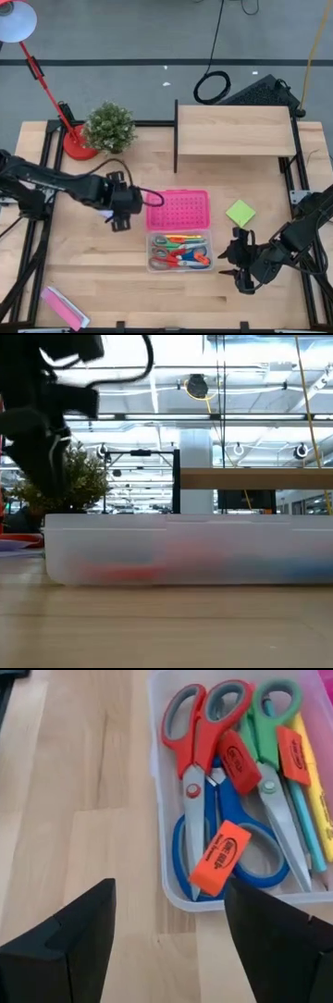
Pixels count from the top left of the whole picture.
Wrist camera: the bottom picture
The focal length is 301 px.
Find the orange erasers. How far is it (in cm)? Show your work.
Position in the image: (219, 858)
Edges: (206, 850), (234, 866)
Apparent span = sqrt((234 - 206)^2 + (866 - 850)^2) = 32 px
Actual span ≈ 2.0 cm
Distance = focal length * actual span / apparent span = 301 * 2.0 / 32 = 18.8 cm
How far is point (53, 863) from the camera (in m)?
0.232
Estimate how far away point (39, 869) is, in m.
0.232
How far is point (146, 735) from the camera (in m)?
0.274
